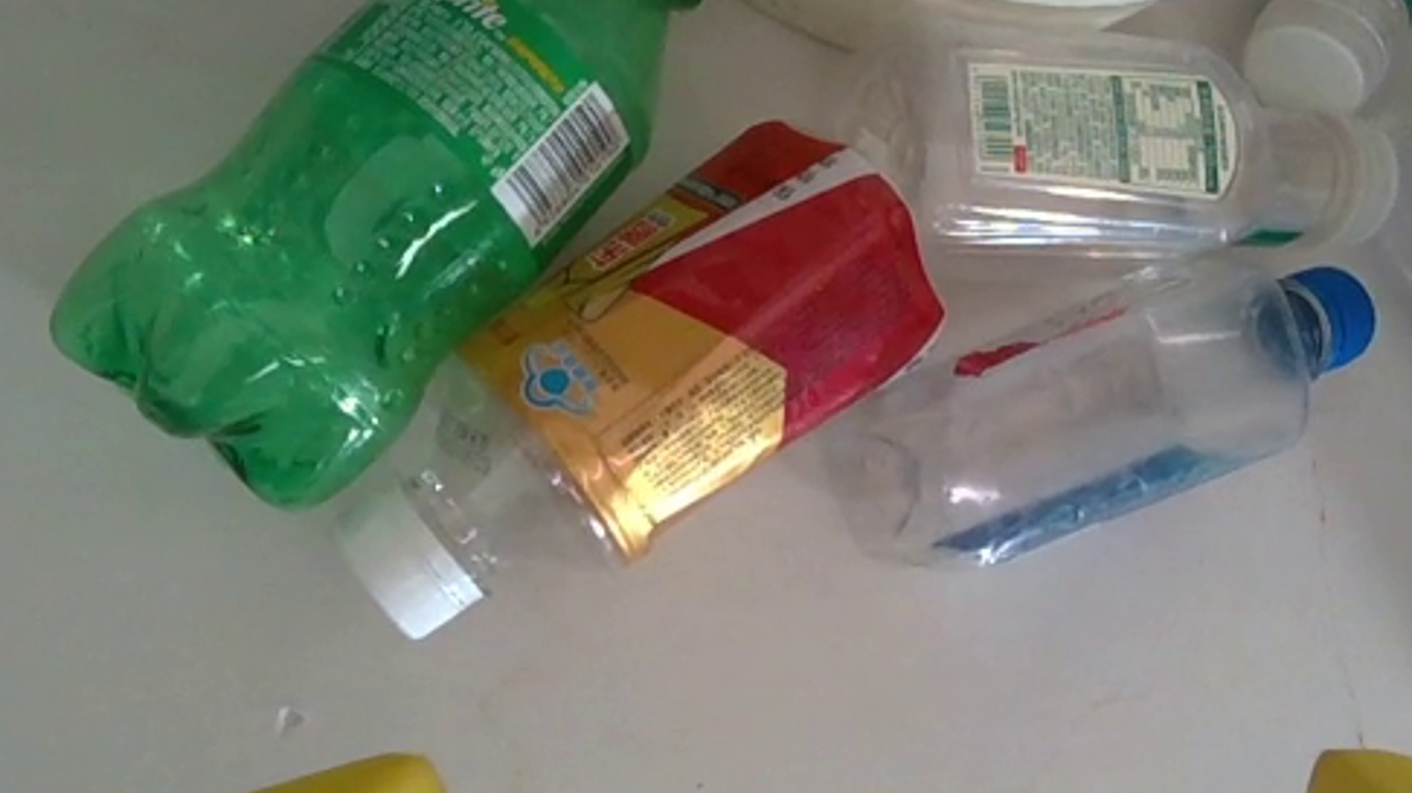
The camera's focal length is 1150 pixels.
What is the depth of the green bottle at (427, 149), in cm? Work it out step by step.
Real span ≈ 5.7 cm
Edge pixels: (320, 51), (551, 263)
Span in pixels = √((551 − 320)² + (263 − 51)²) = 314 px
Depth = focal length × real span ÷ span in pixels = 1150 × 5.7 ÷ 314 = 20.9 cm
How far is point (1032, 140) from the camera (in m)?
0.26
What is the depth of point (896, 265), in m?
0.24
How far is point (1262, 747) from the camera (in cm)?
34.5
